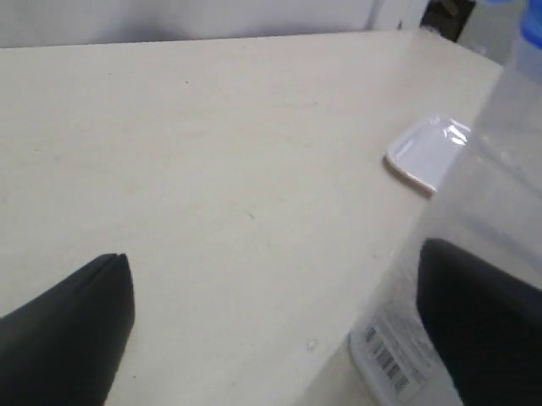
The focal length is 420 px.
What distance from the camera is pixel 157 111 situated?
0.35m

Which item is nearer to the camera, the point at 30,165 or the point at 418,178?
the point at 30,165

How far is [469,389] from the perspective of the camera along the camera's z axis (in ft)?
0.30

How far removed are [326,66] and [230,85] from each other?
0.653 ft

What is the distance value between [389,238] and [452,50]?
78.3cm

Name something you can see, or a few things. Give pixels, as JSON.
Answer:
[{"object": "container", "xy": [483, 194]}]

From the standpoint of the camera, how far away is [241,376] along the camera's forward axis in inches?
7.52

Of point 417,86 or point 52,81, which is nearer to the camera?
point 52,81

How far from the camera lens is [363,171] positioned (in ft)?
1.24

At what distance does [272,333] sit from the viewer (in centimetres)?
21.4

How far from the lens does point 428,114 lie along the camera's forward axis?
53.7 centimetres

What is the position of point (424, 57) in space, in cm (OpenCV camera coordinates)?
(29.6, -24.1, 80.1)

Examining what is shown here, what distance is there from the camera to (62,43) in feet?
1.36

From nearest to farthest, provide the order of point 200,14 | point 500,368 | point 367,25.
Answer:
1. point 500,368
2. point 200,14
3. point 367,25

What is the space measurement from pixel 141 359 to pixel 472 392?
140 mm

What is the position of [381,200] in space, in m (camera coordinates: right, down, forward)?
(0.093, 0.014, 0.347)

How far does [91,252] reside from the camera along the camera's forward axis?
0.22m

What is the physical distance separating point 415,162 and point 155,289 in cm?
29.3
